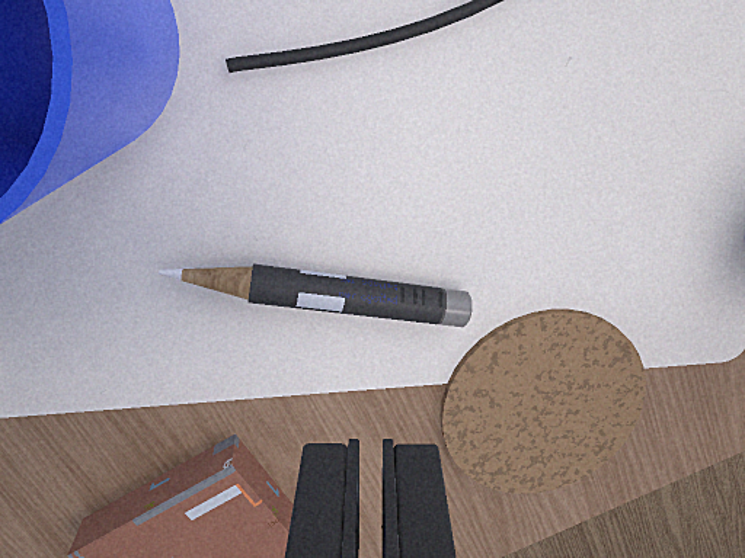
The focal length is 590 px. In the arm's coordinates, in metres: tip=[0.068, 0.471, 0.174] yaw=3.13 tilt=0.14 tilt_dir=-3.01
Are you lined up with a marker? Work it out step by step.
Marker: at (333, 292)
Where the gripper would land: (331, 291)
Error right in the picture ≈ 0.001 m
Error up in the picture ≈ -0.001 m
Picture right, in the arm's axes = (cos(yaw), sin(yaw)) = (cos(3.13), sin(3.13)) = (-1.000, 0.012)
Picture up, in the arm's axes = (-sin(yaw), cos(yaw)) = (-0.012, -1.000)
Move = error right × picture right + error up × picture up = 0.001 × (-1.000, 0.012) + (-0.001) × (-0.012, -1.000) = (-0.001, 0.001) m
Target = tip + move = (0.068, 0.471) + (-0.001, 0.001) = (0.067, 0.472) m
Distance to move = √((-0.001)² + 0.001²) = 0.001 m
Lined up (within 0.02 m)? 0.001 < 0.02, so yes
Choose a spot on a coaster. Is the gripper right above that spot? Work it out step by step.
Coaster: at (543, 401)
Where the gripper would land: (331, 291)
Error right in the picture ≈ 0.096 m
Error up in the picture ≈ -0.064 m
Picture right, in the arm's axes = (cos(yaw), sin(yaw)) = (cos(3.13), sin(3.13)) = (-1.000, 0.012)
Picture up, in the arm's axes = (-sin(yaw), cos(yaw)) = (-0.012, -1.000)
Move = error right × picture right + error up × picture up = 0.096 × (-1.000, 0.012) + (-0.064) × (-0.012, -1.000) = (-0.095, 0.065) m
Target = tip + move = (0.068, 0.471) + (-0.095, 0.065) = (-0.027, 0.536) m
Distance to move = √((-0.095)² + 0.065²) = 0.115 m
Lined up (within 0.02 m)? 0.115 ≥ 0.02, so no
